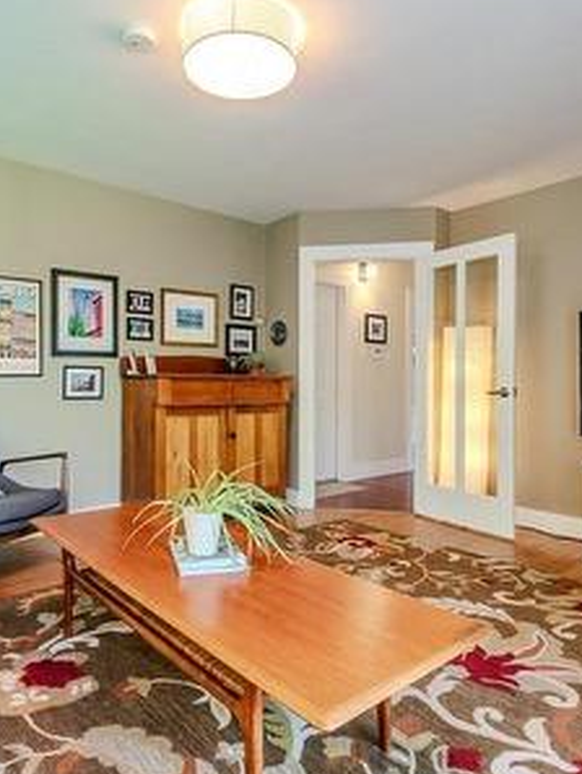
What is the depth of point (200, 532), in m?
1.678
